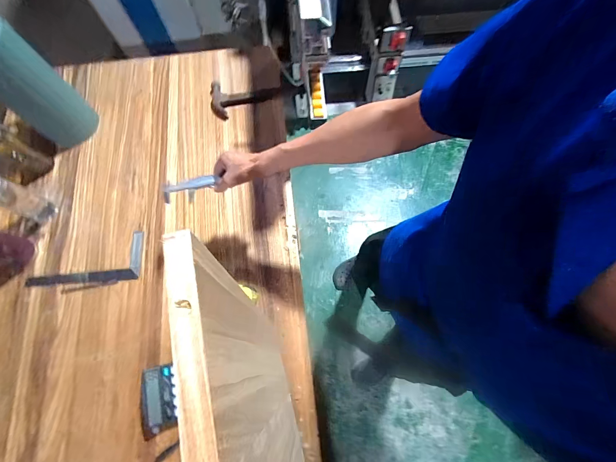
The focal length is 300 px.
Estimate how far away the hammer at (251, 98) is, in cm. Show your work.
Opposite edges: (210, 85), (304, 89)
True span across the line of sight ≈ 30.6 cm
Span in the image = √((304 - 210)² + (89 - 85)²) = 94 px
Depth = focal length × true span / span in the image = 300 × 30.6 / 94 = 97.7 cm
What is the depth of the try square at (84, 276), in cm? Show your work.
Opposite edges: (25, 286), (144, 234)
True span across the line of sight ≈ 33.7 cm
Span in the image = √((144 - 25)² + (286 - 234)²) = 130 px
Depth = focal length × true span / span in the image = 300 × 33.7 / 130 = 77.8 cm
